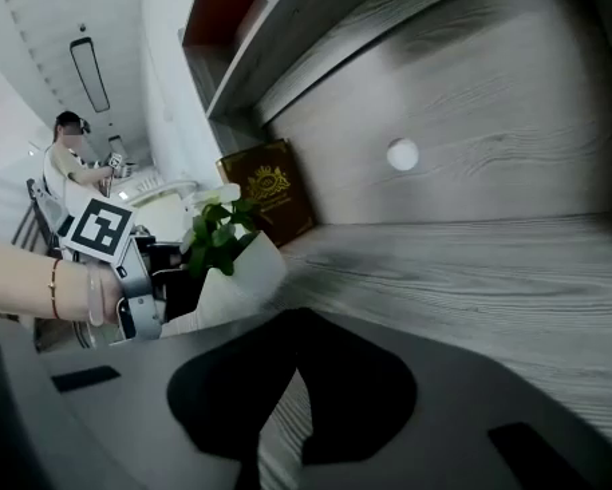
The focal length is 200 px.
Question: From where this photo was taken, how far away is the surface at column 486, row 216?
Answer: approximately 220 mm

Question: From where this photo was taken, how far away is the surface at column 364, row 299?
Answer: approximately 210 mm

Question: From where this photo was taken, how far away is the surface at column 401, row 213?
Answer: approximately 317 mm

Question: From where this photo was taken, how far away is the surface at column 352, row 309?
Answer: approximately 203 mm

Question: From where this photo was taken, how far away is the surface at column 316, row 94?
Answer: approximately 295 mm

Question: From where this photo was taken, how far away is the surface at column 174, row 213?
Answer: approximately 862 mm

